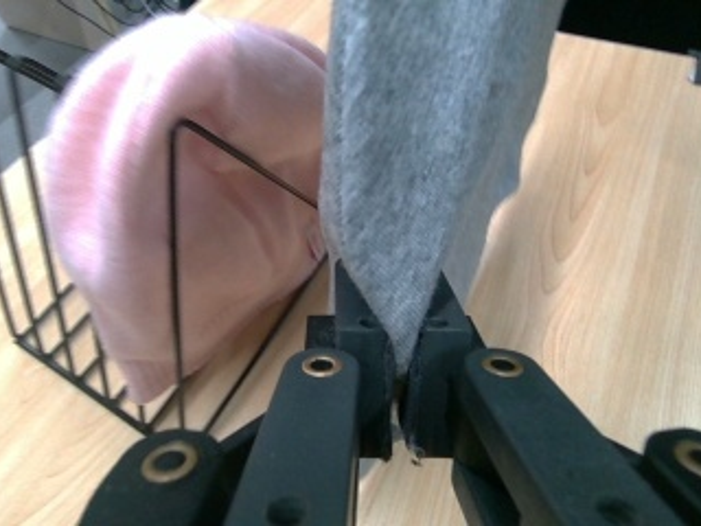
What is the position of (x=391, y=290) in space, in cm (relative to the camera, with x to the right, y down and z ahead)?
(0.7, 0.5, 8.9)

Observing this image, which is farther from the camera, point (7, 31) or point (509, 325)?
point (7, 31)

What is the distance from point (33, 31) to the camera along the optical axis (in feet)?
5.338

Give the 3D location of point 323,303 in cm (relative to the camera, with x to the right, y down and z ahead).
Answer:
(-1.9, 2.8, 32.7)

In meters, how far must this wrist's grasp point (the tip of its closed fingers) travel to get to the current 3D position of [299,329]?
0.211

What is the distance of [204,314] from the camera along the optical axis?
249mm

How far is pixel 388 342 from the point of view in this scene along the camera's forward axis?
0.085 m

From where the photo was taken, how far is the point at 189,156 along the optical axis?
0.186 m

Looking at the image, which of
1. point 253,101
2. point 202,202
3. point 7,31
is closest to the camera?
point 253,101

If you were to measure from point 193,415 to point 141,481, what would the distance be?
256 millimetres

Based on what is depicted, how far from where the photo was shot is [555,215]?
0.354 m

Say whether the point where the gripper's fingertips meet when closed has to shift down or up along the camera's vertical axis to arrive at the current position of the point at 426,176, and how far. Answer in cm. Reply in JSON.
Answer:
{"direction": "up", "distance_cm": 2.3}

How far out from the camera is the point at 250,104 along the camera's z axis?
0.613 feet

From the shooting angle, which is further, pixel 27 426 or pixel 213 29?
pixel 27 426

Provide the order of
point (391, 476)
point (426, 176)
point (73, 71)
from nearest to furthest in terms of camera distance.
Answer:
point (426, 176) → point (391, 476) → point (73, 71)

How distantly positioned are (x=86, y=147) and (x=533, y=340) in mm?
266

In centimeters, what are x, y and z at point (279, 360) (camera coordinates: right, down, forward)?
(-4.6, 6.3, 30.6)

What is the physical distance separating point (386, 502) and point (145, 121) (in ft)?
0.732

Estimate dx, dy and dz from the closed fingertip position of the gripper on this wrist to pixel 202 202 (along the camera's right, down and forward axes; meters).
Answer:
(-0.071, -0.034, 0.094)

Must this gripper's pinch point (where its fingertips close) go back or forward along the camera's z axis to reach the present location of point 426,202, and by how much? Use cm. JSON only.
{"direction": "back", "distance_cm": 2.7}

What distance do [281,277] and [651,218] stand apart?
268mm

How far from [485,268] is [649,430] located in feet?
0.436

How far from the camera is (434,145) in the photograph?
8.4 cm

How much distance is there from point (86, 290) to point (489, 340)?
9.08 inches

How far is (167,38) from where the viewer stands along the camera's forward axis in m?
0.155

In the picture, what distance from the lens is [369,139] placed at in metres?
0.081

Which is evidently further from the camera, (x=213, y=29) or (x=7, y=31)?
(x=7, y=31)
